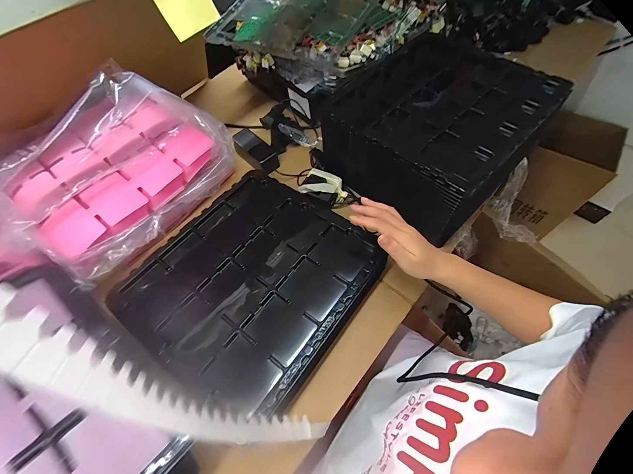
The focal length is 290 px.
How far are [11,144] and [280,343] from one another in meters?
0.624

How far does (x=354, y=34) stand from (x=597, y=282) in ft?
5.860

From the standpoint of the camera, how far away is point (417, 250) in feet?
1.374

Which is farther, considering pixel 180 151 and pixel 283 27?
pixel 283 27

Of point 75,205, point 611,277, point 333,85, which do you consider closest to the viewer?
point 75,205

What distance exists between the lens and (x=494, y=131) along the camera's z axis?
0.526 meters

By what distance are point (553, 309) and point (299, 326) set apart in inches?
14.19

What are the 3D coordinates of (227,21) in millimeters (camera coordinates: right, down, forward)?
(-222, -542, 734)

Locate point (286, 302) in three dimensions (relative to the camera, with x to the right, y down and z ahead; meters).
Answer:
(-0.049, 0.107, 0.478)

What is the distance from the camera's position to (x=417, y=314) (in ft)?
2.576

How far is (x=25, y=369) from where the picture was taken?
14.6 cm

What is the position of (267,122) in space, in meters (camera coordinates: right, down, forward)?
(-0.124, -0.290, 0.740)

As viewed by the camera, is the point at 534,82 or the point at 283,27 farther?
the point at 283,27

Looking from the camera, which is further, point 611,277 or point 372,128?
point 611,277

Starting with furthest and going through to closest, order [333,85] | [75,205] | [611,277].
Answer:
[611,277] > [333,85] > [75,205]

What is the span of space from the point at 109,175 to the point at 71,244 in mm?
137

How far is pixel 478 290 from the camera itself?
1.397ft

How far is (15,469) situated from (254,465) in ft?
0.851

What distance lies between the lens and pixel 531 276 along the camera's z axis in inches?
38.96

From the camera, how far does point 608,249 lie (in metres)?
1.417

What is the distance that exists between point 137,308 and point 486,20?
1.181 meters

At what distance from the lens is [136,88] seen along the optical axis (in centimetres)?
59.5

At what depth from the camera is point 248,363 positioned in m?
0.435
